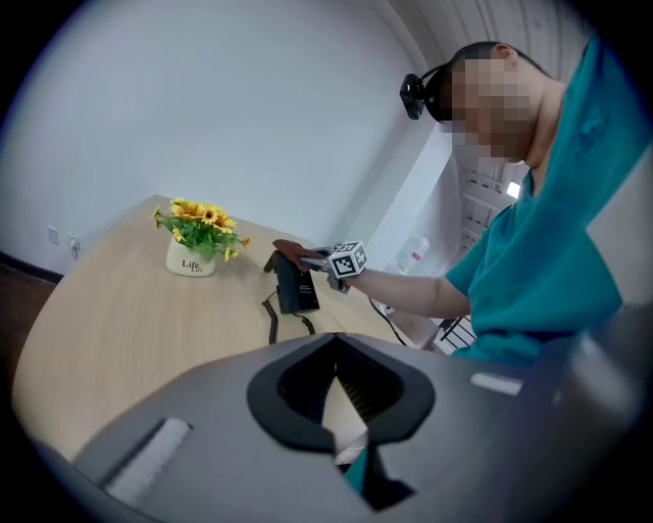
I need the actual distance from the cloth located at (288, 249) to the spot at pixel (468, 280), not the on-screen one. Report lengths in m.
0.487 meters.
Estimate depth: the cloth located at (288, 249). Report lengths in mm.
465 millimeters.
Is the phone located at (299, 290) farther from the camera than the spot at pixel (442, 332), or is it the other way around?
The spot at pixel (442, 332).
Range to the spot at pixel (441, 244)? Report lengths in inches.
118.5 inches.
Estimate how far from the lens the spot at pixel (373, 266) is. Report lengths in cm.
136.4 centimeters.
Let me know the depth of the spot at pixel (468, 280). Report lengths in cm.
27.9 centimeters.
